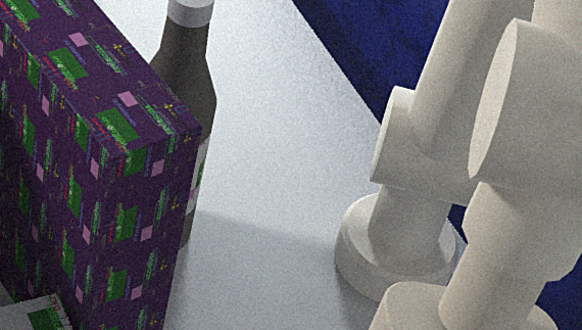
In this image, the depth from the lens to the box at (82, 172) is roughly 784 mm.
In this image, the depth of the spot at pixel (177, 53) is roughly 886 mm.
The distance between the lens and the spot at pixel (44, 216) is 854 mm.
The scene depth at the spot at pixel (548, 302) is 1111 mm.
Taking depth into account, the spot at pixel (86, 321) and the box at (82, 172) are 119 mm apart.
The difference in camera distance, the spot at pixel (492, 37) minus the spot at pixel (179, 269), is -200 mm.
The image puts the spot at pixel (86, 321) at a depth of 853 mm.
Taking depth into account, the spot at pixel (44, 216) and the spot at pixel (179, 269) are 174 mm apart.
